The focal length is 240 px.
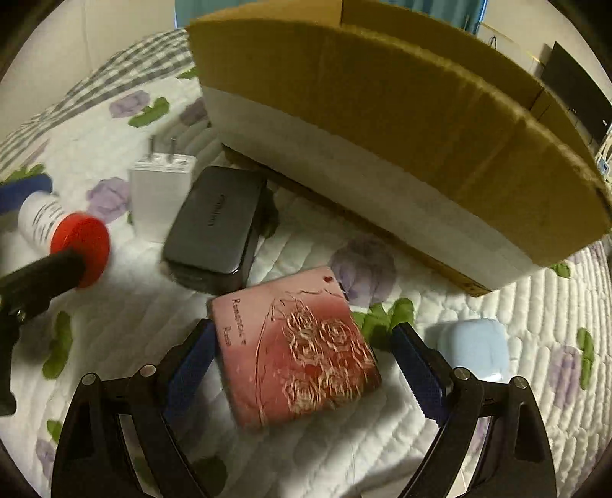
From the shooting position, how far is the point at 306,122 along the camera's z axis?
0.087m

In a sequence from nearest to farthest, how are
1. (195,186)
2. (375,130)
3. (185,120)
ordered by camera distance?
(375,130), (195,186), (185,120)

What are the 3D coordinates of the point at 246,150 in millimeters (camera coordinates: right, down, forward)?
(-36, -65, 130)

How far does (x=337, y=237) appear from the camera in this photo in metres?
0.144

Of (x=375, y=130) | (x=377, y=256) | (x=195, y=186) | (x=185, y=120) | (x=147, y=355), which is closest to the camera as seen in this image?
(x=375, y=130)

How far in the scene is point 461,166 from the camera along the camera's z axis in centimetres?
6.3

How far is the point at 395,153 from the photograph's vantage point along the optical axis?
0.250ft

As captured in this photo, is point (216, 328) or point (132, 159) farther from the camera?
point (132, 159)

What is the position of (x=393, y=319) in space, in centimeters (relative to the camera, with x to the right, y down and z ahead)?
(4.9, 3.5, 12.4)

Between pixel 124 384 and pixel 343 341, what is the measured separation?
0.308 ft

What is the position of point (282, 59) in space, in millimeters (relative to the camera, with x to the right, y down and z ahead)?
(-9, -73, 64)

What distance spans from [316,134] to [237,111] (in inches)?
1.92

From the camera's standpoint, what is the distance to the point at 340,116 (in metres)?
0.075

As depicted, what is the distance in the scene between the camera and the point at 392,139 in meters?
0.072

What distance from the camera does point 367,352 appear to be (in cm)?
9.9

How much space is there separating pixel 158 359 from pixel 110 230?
9.4 centimetres

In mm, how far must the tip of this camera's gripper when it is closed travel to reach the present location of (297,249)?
43

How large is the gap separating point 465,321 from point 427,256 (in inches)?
1.79

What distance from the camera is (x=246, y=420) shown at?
3.27 inches

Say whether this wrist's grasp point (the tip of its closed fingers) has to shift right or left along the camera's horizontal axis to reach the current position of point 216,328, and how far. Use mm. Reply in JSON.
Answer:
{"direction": "left", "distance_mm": 44}

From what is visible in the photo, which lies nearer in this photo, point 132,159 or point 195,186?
point 195,186

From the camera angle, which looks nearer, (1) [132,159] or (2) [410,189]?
(2) [410,189]

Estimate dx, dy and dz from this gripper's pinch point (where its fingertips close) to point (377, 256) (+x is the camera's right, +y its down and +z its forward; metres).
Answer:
(0.043, -0.037, 0.011)

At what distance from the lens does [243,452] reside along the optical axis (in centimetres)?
8.0

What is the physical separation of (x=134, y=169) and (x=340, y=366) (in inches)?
5.68

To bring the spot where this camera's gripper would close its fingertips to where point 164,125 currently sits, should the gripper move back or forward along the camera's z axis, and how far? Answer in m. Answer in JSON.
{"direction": "forward", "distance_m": 0.034}

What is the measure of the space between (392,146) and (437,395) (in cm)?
9.0
